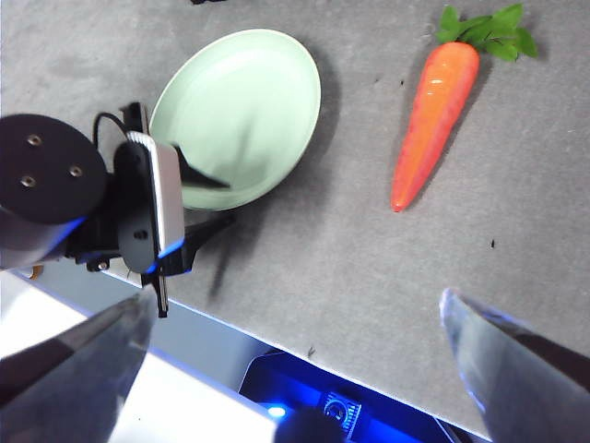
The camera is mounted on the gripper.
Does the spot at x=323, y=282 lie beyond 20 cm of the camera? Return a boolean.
true
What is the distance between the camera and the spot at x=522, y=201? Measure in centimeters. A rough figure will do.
31 cm
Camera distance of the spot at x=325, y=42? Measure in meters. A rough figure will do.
0.43 m
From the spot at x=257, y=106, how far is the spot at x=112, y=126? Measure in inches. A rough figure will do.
8 in
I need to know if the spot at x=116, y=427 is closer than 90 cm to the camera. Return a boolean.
true
